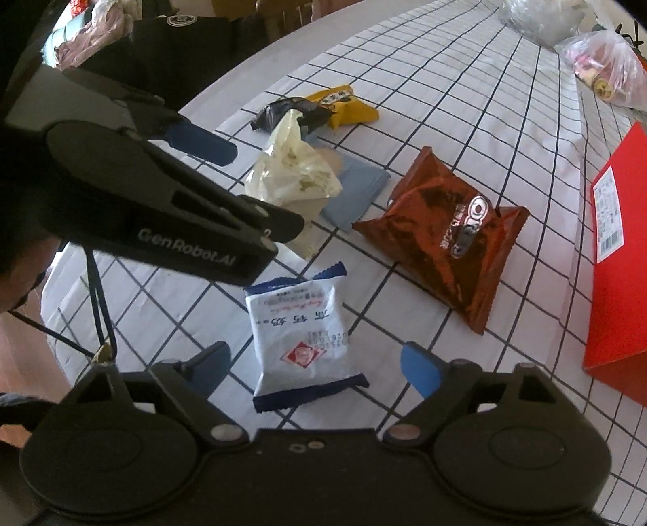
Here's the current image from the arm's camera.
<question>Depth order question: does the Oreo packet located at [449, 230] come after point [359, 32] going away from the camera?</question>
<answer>No</answer>
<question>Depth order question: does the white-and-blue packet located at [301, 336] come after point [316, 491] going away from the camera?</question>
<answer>Yes</answer>
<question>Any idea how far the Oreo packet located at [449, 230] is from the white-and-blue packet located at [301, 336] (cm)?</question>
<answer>10.4 cm</answer>
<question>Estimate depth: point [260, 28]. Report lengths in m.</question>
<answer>0.517 m</answer>
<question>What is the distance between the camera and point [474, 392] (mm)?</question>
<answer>72 mm</answer>
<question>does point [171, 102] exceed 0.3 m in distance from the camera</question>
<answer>Yes</answer>
